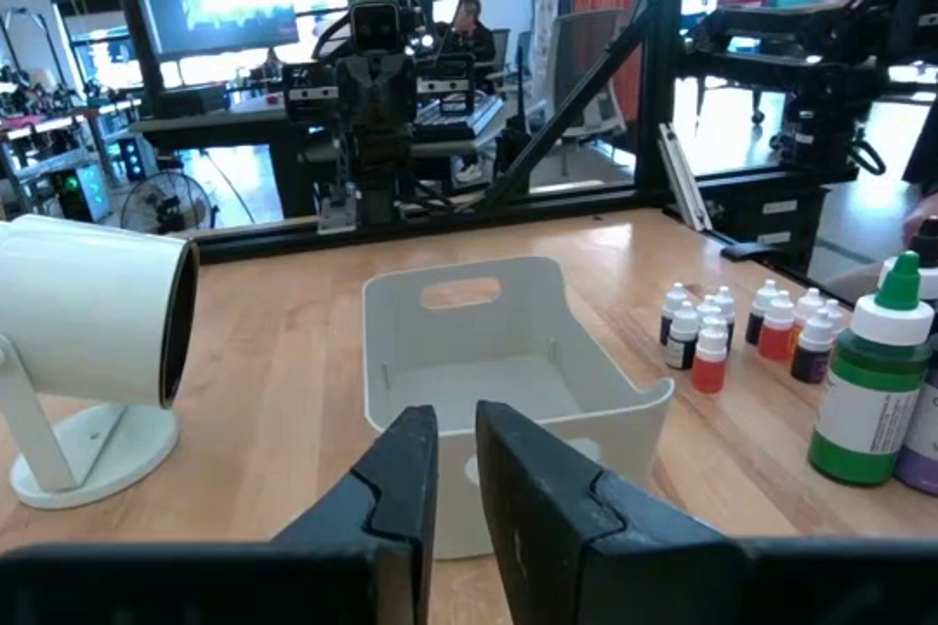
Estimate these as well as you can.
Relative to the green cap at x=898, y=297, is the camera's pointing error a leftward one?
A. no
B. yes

B

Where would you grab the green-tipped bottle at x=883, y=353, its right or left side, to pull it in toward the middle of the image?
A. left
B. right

A

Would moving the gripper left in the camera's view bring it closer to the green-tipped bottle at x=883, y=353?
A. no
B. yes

A

